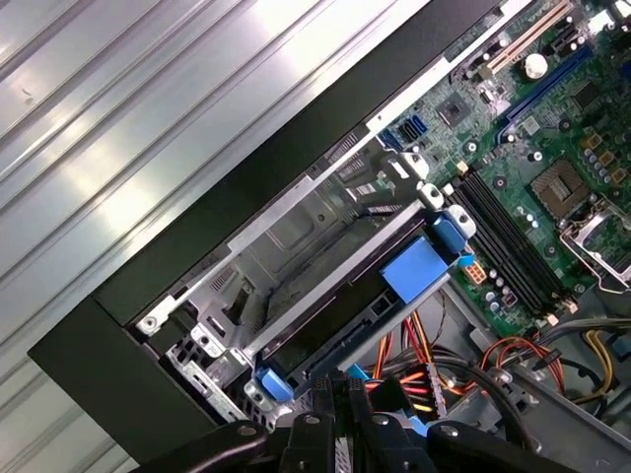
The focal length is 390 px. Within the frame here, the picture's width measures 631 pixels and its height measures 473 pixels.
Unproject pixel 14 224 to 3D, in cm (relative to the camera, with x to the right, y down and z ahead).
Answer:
(-24.6, -1.4, 31.4)

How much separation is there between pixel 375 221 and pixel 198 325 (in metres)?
0.136

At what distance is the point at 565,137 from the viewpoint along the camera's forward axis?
0.327 meters

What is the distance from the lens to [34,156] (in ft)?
1.023

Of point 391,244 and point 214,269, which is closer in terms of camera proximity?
point 214,269

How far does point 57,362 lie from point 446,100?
0.311 meters

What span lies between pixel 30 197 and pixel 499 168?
387 mm

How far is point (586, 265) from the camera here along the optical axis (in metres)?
0.327

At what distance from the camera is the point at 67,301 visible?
32.2cm

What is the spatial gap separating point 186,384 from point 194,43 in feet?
0.896

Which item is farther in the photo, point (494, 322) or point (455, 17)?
point (494, 322)

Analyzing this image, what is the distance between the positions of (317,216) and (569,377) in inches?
10.80

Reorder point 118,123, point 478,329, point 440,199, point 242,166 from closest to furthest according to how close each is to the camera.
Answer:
point 242,166 < point 440,199 < point 118,123 < point 478,329

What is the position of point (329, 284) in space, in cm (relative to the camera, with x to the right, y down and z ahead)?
(0.7, 2.0, 18.0)

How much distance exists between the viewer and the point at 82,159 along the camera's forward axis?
1.034 ft

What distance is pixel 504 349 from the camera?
0.320m

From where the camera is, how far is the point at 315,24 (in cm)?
32.2

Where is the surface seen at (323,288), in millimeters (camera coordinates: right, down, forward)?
(4, 21, 180)

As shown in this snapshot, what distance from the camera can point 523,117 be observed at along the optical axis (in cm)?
32.3

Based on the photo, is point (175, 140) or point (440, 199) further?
point (175, 140)

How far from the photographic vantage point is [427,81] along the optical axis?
16.4cm

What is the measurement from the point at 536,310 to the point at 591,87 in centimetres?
19.3

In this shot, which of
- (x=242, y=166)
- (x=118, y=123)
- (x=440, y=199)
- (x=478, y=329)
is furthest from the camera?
(x=478, y=329)
